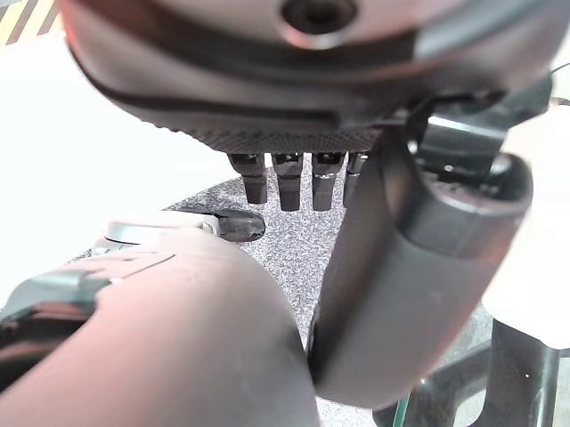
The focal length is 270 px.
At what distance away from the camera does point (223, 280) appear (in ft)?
0.429

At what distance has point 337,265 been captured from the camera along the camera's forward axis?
7.5 centimetres

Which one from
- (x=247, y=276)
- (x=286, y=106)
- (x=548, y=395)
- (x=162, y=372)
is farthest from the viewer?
(x=548, y=395)

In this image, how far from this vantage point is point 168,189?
52.9 centimetres

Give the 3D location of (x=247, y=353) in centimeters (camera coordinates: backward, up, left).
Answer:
(-9.4, -4.5, 1.8)

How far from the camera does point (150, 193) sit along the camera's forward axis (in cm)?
52.0

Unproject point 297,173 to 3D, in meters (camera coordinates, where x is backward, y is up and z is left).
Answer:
(-0.160, 0.030, 0.001)

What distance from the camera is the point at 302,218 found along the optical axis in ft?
1.965

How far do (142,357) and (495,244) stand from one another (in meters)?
0.096

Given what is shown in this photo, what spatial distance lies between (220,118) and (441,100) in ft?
0.150

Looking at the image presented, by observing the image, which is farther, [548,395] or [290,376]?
[548,395]

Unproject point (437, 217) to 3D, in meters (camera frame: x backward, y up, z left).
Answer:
(-0.050, 0.001, -0.026)

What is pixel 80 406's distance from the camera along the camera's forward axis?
0.202ft

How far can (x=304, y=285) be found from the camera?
598 millimetres

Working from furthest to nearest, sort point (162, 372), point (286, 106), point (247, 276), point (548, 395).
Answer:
point (548, 395)
point (247, 276)
point (162, 372)
point (286, 106)

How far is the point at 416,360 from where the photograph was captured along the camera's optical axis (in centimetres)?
7.6

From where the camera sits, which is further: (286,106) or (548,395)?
(548,395)

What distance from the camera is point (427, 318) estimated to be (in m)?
0.065

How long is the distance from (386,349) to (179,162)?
0.550m

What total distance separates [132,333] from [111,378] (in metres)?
0.019

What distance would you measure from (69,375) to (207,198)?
503 mm

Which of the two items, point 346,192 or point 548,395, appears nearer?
point 346,192

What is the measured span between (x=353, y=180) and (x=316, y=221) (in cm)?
45.4
